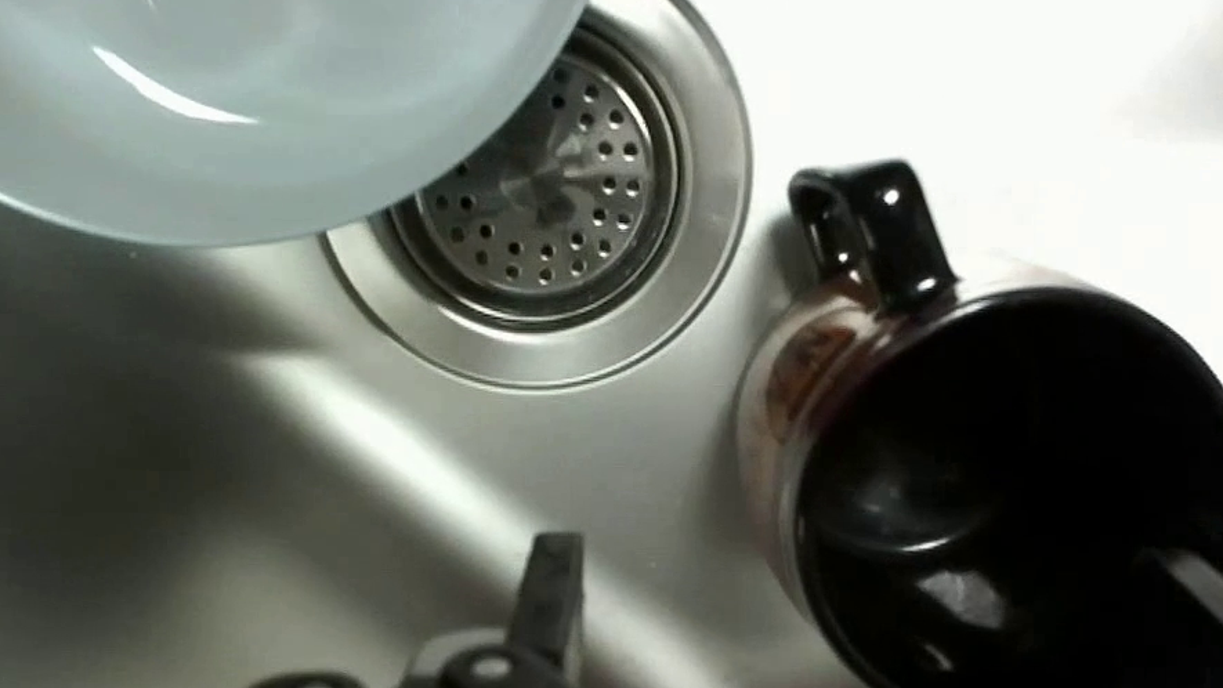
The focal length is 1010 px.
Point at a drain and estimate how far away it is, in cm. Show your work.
Position in the image: (534, 228)
Edge pixels: (461, 298), (660, 104)
Size in pixels = sqrt((660 - 461)**2 + (298 - 104)**2) = 278 px
Real size ~ 7.6 cm
Depth = focal length * real size / size in pixels = 1010 * 7.6 / 278 = 27.6 cm
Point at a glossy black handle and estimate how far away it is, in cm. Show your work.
Position in the image: (860, 207)
Edge pixels: (844, 169), (900, 312)
Size in pixels = sqrt((900 - 844)**2 + (312 - 169)**2) = 154 px
Real size ~ 3.1 cm
Depth = focal length * real size / size in pixels = 1010 * 3.1 / 154 = 20.3 cm
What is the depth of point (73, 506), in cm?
29.7
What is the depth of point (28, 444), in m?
0.292
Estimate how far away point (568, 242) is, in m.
0.283
